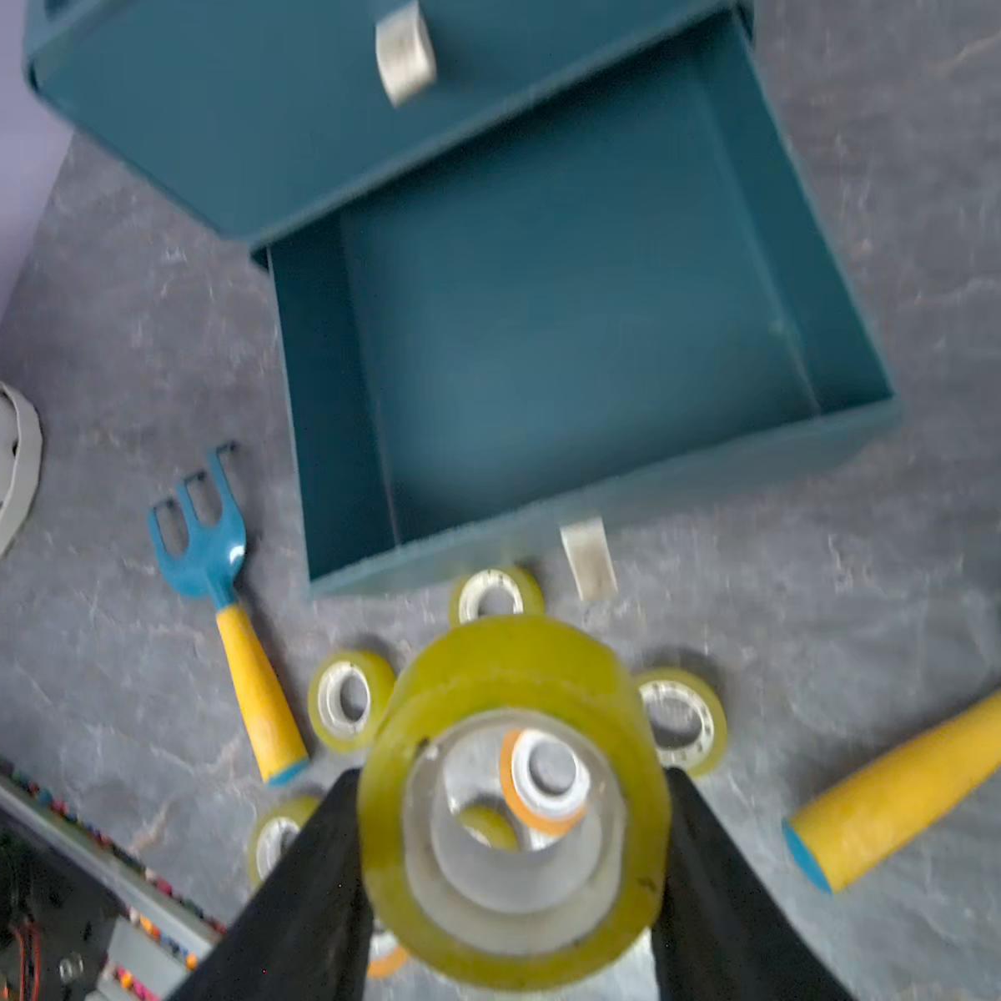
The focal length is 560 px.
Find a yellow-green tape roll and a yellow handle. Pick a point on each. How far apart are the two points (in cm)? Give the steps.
Yellow-green tape roll: at (509, 919), depth ≈ 7.8 cm
Yellow handle: at (876, 811), depth ≈ 20.5 cm
Offset across the image ≈ 14.6 cm
Depth offset = 20.5 - 7.8 = 12.7 cm
Straight-line distance = sqrt(offset across the image^2 + depth offset^2) = sqrt(14.6^2 + 12.7^2) = 19.4 cm
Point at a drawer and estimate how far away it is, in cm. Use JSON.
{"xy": [230, 95], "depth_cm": 15.9}
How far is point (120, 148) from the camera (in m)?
0.17
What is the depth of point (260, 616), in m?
0.36
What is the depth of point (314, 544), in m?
0.19
